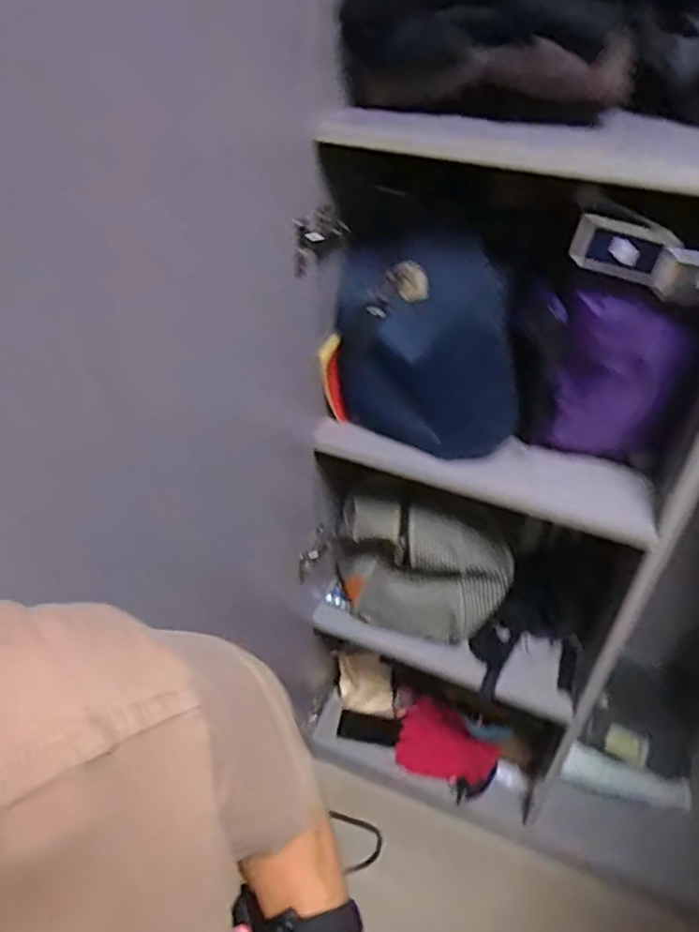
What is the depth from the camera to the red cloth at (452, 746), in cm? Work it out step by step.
Edge pixels: (401, 719), (489, 776)
Physical size parallel to the image plane ≈ 21.7 cm
Size in the image = √((489 - 401)² + (776 - 719)²) = 105 px
Focal length ≈ 640 px
Depth = focal length × physical size / size in the image = 640 × 21.7 / 105 = 132.3 cm
